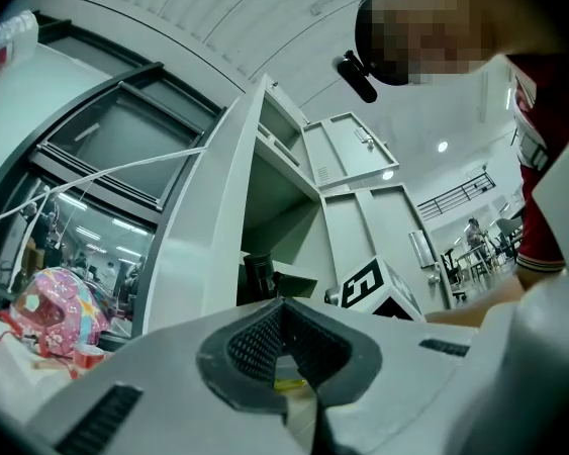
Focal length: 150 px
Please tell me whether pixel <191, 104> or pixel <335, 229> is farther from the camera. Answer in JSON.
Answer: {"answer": "pixel <191, 104>"}
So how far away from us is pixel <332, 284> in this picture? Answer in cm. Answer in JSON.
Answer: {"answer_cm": 33.7}
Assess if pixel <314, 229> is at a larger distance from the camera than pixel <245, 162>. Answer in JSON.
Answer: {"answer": true}
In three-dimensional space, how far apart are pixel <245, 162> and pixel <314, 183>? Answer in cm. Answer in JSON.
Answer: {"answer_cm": 32.4}
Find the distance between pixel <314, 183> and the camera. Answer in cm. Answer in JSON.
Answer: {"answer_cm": 48.9}
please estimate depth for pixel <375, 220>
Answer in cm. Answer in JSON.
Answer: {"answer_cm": 36.1}
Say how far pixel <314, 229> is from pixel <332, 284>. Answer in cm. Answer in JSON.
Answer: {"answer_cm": 16.0}
